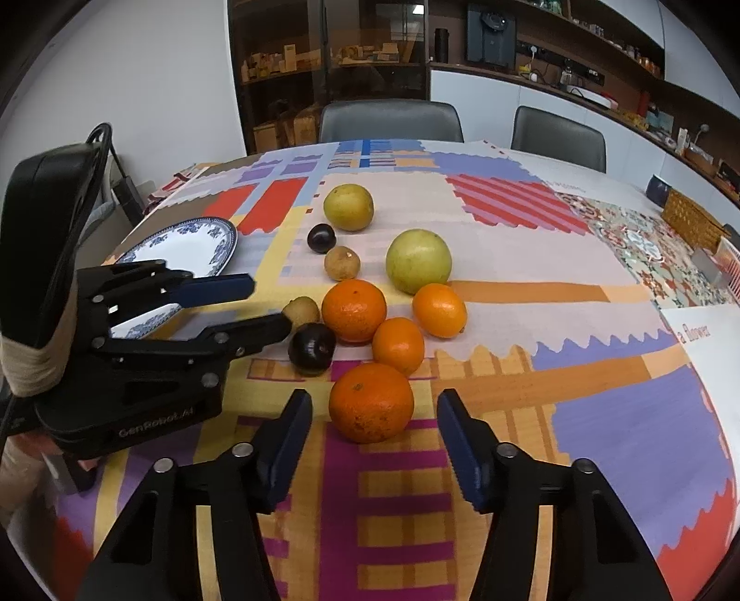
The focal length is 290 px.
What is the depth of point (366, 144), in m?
0.562
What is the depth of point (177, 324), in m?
0.199
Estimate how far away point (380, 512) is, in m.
0.114
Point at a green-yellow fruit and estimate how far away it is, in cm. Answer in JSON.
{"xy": [348, 205], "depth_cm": 24.8}
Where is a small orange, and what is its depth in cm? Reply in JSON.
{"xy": [371, 401], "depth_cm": 12.1}
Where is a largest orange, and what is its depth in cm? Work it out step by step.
Location: (353, 307)
Edge pixels: (336, 334), (371, 283)
Size in the image = √((371 − 336)² + (334 − 283)²) = 62 px
True size ≈ 3.7 cm
Depth = focal length × true size ÷ size in the image = 290 × 3.7 ÷ 62 = 17.3 cm
